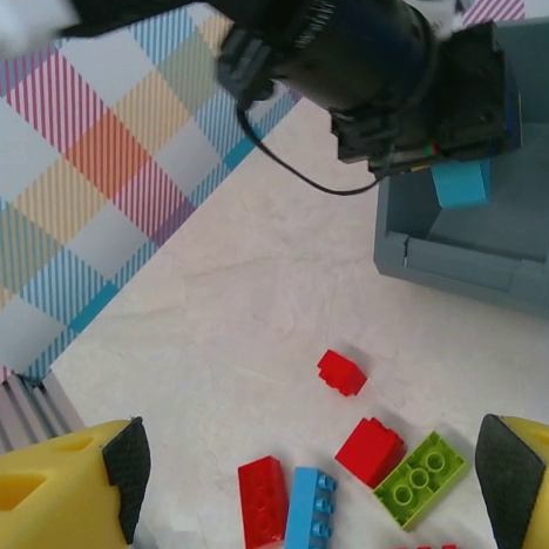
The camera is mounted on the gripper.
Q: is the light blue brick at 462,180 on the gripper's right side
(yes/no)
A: Yes
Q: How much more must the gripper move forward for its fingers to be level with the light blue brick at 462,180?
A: 8.8 in
